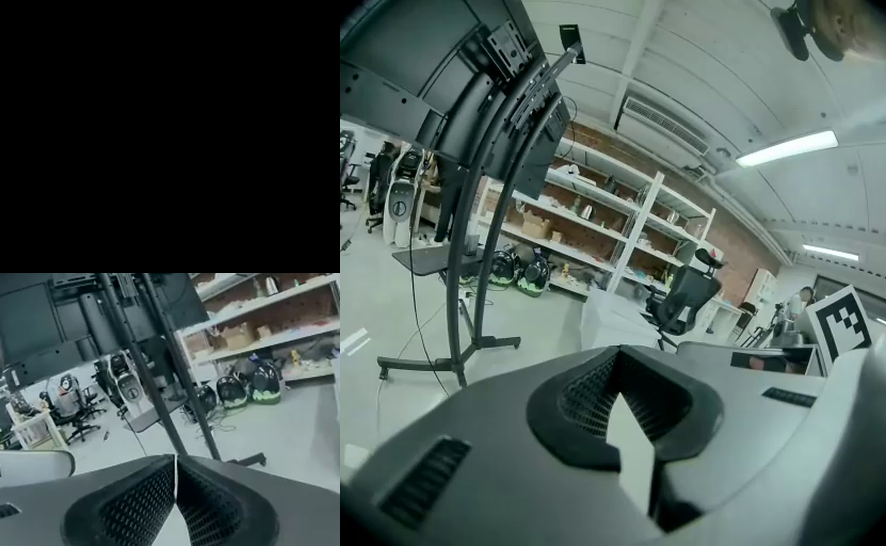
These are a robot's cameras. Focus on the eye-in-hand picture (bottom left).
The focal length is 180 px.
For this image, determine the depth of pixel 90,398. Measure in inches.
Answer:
Looks like 159.4 inches.
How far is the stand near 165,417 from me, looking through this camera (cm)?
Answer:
It's roughly 84.9 centimetres from the lens.
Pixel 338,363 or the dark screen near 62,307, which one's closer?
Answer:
Pretty sure it's the dark screen near 62,307.
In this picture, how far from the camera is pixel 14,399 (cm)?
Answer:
About 208.4 centimetres from the camera.
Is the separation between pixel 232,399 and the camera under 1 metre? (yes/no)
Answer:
no
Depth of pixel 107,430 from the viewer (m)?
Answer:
That's 3.089 metres.
